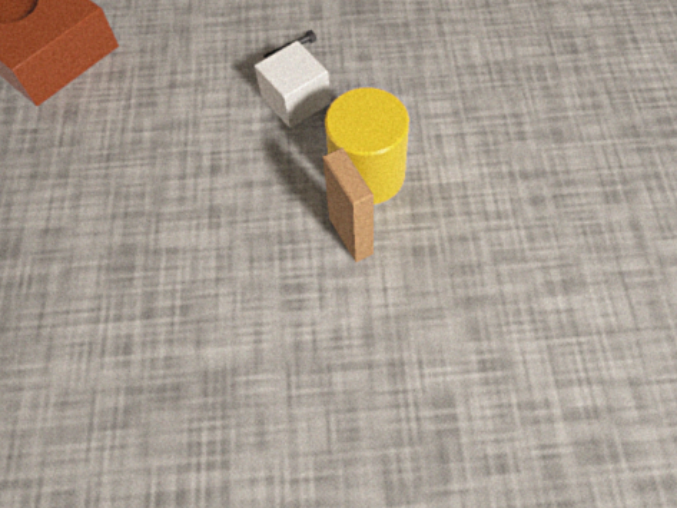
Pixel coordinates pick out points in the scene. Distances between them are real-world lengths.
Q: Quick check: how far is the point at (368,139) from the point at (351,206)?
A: 36 mm
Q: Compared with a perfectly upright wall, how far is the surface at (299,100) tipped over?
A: 0°
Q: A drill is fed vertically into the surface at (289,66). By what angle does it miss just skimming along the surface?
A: 90°
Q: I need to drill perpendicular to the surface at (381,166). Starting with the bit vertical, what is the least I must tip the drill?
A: 90°
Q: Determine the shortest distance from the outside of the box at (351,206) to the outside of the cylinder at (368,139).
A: 5 mm
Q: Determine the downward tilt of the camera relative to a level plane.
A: 65°
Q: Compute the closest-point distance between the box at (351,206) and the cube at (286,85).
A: 55 mm
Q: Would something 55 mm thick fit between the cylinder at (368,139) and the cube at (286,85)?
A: Nope
